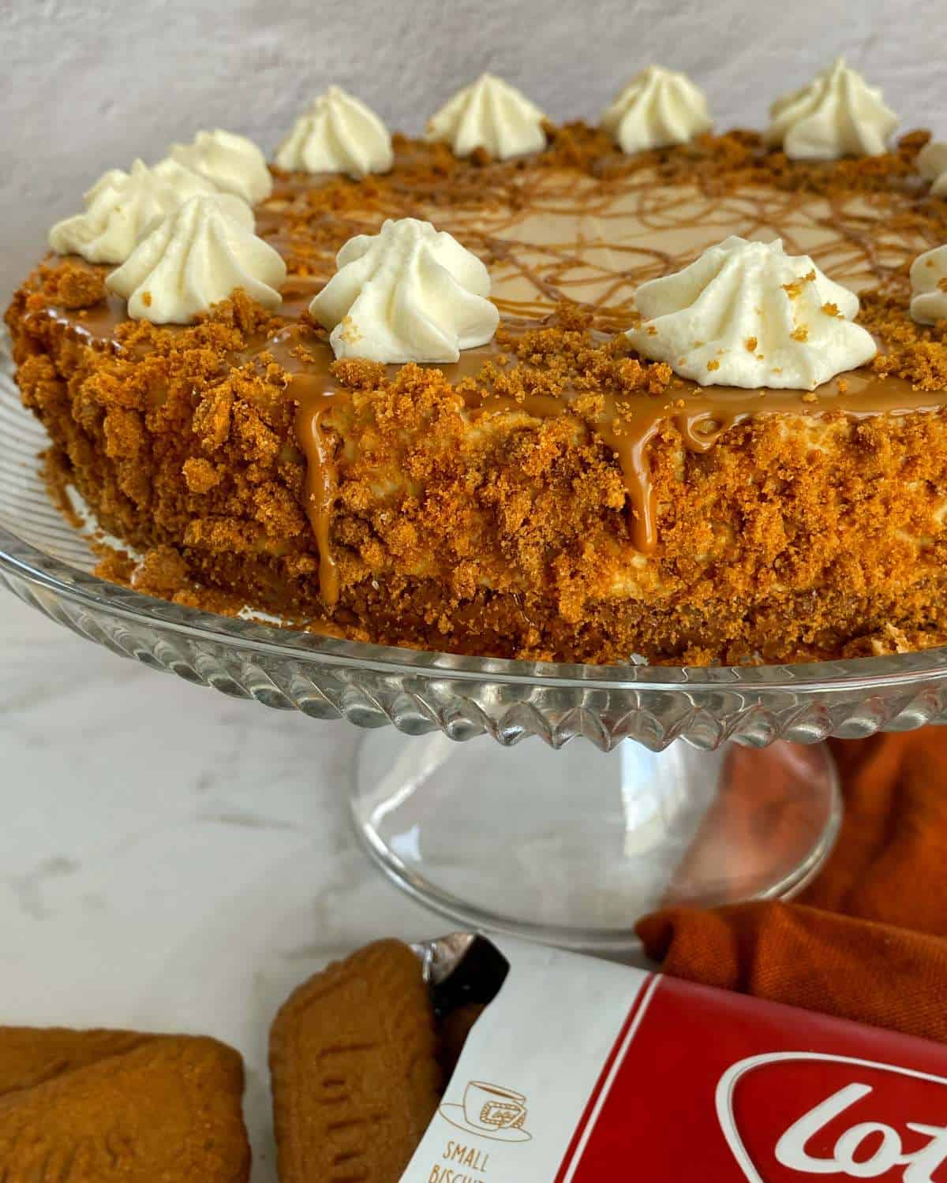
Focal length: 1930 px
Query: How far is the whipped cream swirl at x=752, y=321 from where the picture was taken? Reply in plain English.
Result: Its depth is about 33.7 cm.
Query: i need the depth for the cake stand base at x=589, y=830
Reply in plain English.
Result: Its depth is about 42.8 cm.
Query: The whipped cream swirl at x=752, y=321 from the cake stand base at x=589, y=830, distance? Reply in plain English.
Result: roughly 13.8 cm
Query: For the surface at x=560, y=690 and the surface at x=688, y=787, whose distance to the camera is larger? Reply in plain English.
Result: The surface at x=688, y=787 is the farther one.
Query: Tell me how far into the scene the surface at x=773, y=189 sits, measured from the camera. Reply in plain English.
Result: The surface at x=773, y=189 sits about 48.6 cm away.
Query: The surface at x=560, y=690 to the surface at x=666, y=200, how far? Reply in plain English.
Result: My estimate is 19.7 cm.
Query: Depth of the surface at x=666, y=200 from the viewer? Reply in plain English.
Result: 47.9 cm.
